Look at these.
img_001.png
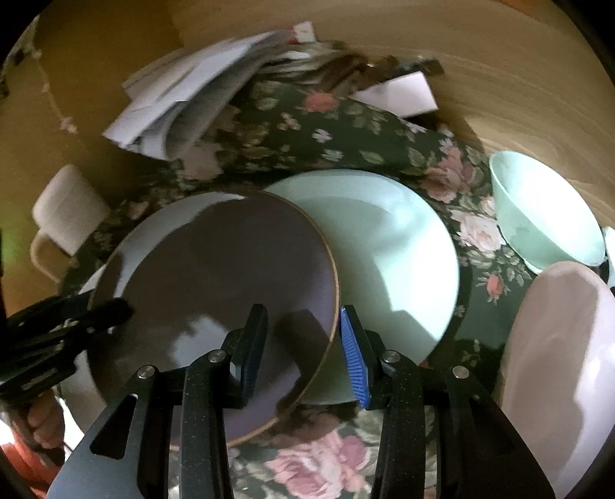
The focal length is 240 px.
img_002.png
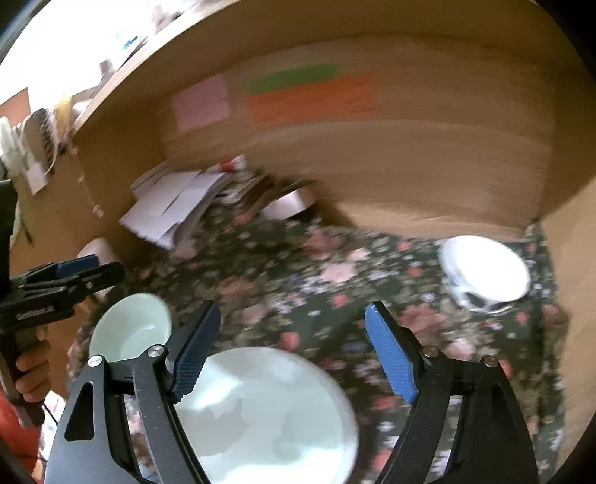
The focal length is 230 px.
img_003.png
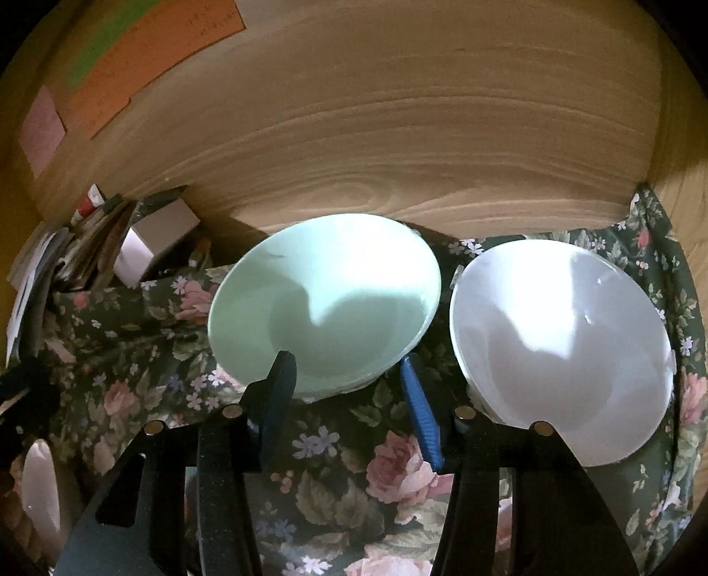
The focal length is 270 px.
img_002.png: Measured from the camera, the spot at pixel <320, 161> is 0.357 meters away.
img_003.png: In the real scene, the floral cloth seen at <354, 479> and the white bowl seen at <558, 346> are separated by 0.151 meters, point to point.
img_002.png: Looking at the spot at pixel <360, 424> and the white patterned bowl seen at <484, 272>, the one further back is the white patterned bowl seen at <484, 272>.
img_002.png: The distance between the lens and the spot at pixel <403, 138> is 0.278 meters.
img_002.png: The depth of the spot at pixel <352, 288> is 0.309 meters.
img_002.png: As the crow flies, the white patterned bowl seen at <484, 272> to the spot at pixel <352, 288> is 0.213 meters.
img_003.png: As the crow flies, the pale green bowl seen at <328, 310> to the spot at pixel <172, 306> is 0.128 meters.
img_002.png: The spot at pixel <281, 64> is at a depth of 0.265 meters.
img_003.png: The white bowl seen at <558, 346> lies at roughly 0.138 meters from the camera.
